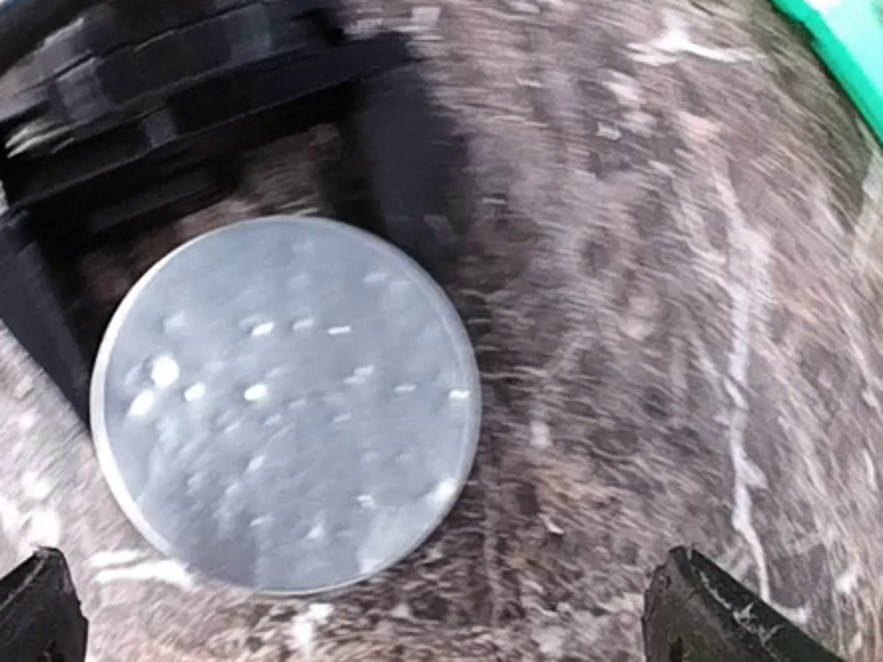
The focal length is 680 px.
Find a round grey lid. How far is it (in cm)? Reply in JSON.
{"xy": [286, 373], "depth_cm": 14.1}
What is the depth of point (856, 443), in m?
0.22
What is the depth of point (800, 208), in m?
0.25
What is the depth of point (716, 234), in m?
0.24
